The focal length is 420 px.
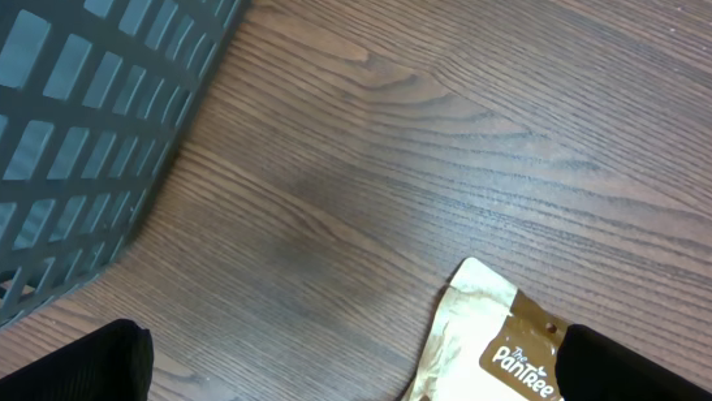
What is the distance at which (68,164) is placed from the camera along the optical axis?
0.634ft

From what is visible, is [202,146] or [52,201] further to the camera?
[202,146]

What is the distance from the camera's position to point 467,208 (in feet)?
1.035

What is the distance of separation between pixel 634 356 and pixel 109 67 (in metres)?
0.219

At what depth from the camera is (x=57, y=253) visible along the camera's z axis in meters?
0.220

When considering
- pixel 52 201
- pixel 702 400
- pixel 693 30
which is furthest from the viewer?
pixel 693 30

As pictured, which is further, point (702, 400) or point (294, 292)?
point (294, 292)

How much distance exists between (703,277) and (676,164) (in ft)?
0.275

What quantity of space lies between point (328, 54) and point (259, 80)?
5.6cm

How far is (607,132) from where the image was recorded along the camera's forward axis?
0.308 meters

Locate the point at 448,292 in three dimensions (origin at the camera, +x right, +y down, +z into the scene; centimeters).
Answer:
(6.9, 6.8, 31.7)

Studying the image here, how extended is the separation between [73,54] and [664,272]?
15.04 inches

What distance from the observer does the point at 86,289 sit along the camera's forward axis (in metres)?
0.339

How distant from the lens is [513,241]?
31.4 centimetres

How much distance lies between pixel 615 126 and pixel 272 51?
259mm

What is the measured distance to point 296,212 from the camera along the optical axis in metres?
0.324

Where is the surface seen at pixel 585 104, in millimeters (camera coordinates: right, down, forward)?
(166, -70, 308)

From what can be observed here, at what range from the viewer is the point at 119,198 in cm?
26.1

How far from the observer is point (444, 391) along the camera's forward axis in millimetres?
304

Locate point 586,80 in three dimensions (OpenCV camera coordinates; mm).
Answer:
(167, -88, 308)

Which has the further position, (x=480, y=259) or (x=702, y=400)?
(x=480, y=259)

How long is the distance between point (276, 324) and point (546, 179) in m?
0.231

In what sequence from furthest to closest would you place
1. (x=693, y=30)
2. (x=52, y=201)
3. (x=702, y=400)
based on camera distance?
(x=693, y=30) > (x=52, y=201) > (x=702, y=400)
